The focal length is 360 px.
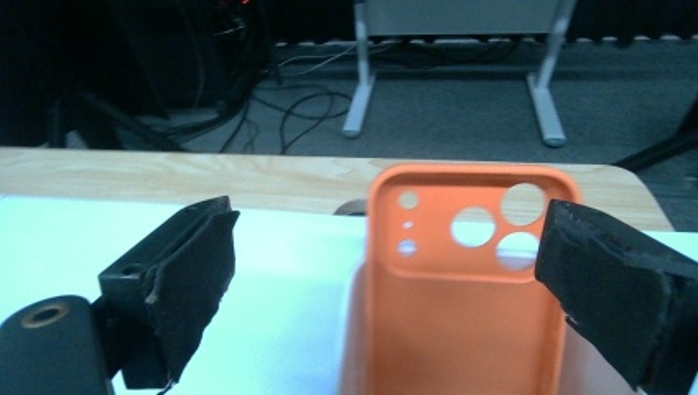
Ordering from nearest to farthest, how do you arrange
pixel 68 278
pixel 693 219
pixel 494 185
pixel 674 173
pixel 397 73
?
1. pixel 494 185
2. pixel 68 278
3. pixel 693 219
4. pixel 674 173
5. pixel 397 73

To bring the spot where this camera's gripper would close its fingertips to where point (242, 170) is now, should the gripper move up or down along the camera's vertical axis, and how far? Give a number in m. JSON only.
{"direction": "up", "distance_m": 0.035}

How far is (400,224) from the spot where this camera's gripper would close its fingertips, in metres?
0.034

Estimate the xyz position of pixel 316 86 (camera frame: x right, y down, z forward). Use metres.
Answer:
(-0.154, -0.538, 1.745)

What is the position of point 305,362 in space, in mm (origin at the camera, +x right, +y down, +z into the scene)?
(-26, 100, 215)

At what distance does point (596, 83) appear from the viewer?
5.118ft

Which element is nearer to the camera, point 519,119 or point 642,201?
point 642,201

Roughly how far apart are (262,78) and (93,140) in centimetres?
82.7

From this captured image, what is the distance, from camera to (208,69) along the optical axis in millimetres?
1442

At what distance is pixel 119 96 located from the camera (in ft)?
4.501

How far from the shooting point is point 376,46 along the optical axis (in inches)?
77.39

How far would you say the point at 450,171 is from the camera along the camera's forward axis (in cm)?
13.0

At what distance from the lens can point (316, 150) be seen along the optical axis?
1397 mm

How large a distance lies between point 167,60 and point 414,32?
3.250 feet

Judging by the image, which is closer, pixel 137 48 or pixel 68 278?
pixel 68 278

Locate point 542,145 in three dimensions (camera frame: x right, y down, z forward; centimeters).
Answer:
(70.9, -18.7, 130.2)

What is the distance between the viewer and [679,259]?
6.3cm

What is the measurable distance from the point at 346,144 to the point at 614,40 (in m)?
1.518

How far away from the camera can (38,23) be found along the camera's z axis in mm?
1099

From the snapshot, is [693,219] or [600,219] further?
[693,219]

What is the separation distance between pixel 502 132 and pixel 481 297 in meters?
1.374

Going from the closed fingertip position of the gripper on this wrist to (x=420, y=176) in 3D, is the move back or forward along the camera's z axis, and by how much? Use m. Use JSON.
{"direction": "forward", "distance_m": 0.021}

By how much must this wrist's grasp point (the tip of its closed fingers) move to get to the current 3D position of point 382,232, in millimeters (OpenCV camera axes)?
(5, 8, 32)

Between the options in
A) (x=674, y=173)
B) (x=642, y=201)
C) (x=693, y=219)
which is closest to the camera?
(x=642, y=201)

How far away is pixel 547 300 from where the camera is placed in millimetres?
142

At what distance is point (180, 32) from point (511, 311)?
1484 millimetres

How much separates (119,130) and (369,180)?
1.454m
